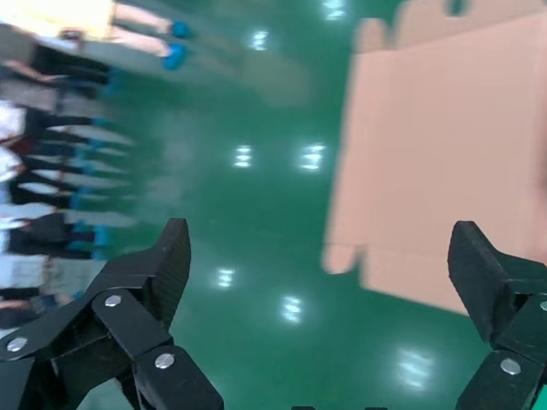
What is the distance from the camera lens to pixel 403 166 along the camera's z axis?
510 millimetres

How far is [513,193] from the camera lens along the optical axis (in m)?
0.39

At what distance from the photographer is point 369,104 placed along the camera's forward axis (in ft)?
1.89

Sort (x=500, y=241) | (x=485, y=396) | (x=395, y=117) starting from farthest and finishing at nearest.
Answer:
(x=395, y=117) → (x=500, y=241) → (x=485, y=396)

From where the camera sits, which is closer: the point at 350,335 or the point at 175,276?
the point at 175,276

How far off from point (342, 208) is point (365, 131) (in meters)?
0.11

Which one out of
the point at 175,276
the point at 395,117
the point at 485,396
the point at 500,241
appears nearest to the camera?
the point at 485,396

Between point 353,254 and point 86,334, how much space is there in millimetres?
489

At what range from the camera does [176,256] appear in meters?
0.14

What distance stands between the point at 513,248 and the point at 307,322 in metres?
0.37

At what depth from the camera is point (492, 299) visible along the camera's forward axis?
121 millimetres

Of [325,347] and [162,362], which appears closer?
[162,362]

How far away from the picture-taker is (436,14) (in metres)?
0.50

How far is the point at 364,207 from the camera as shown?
22.03 inches

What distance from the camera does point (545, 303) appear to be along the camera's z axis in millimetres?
104

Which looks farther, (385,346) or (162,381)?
(385,346)

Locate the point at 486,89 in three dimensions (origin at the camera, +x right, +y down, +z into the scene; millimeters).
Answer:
(220, -119, 433)

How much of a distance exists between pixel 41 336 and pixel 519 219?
0.39 metres

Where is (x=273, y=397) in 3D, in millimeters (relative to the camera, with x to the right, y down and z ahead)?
(0, 330, 733)

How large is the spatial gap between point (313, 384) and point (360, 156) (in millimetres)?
347

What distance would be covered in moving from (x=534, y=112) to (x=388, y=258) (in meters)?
0.22

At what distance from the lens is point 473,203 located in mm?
422

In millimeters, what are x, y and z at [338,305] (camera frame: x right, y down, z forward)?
(95, 146, 620)
